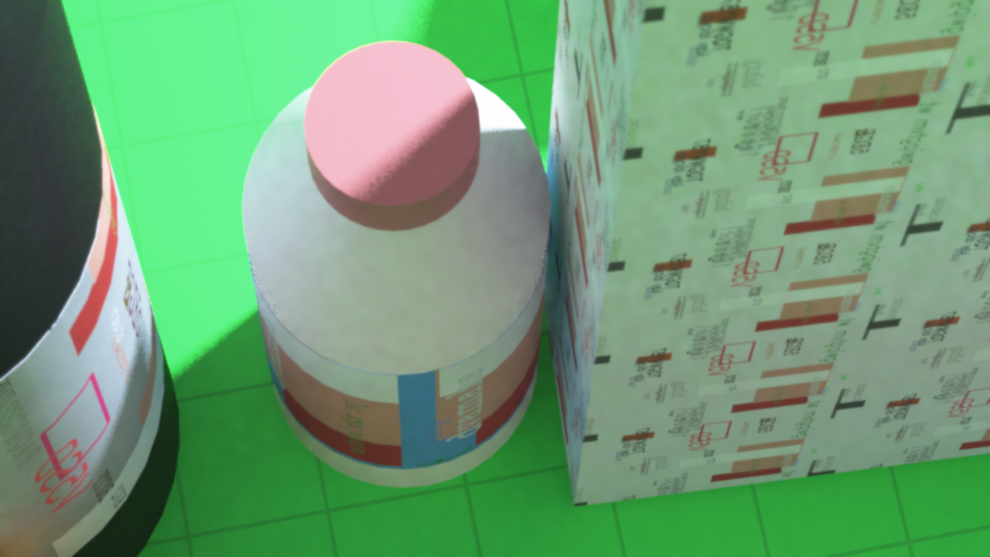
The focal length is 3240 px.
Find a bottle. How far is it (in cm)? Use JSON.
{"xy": [399, 265], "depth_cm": 56.7}
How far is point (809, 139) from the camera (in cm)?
47.7
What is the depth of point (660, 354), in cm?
57.3
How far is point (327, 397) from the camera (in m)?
0.621
